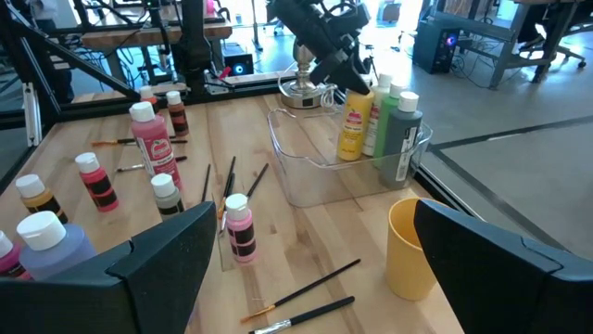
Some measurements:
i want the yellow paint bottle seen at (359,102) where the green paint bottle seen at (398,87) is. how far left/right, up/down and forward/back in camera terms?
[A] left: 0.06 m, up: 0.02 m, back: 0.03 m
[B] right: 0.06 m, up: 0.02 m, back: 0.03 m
[B] right: 0.06 m, up: 0.02 m, back: 0.03 m
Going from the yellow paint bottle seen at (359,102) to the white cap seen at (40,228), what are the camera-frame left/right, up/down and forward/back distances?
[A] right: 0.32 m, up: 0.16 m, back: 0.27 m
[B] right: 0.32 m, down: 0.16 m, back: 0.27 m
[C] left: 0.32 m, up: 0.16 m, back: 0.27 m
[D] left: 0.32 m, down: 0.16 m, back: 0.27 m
[D] left: 0.32 m, down: 0.16 m, back: 0.27 m
